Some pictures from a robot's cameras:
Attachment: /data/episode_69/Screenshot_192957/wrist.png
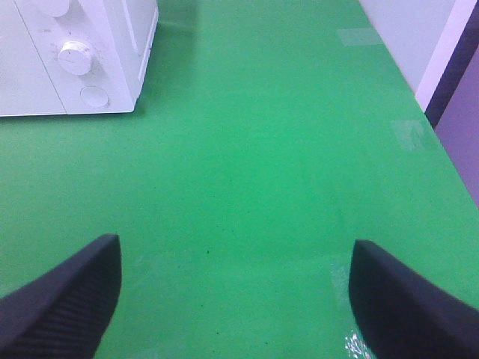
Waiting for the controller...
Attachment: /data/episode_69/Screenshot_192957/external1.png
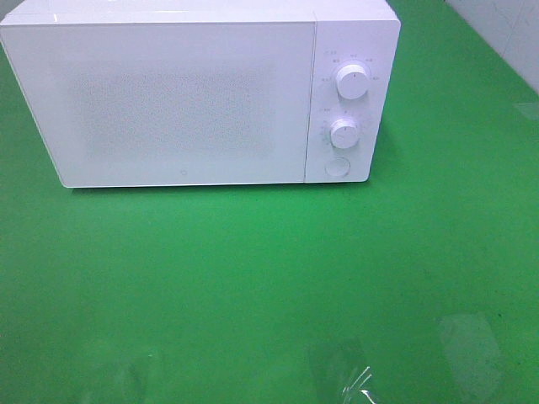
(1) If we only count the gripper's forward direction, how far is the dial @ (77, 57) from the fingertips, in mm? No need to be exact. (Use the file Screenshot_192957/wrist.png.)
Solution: 352 mm
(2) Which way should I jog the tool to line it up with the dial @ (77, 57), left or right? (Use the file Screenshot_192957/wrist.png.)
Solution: Left
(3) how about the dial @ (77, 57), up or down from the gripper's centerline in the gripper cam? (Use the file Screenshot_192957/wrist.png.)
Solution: Up
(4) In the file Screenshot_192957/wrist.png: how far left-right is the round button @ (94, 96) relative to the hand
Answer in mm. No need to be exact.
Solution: Left 182 mm
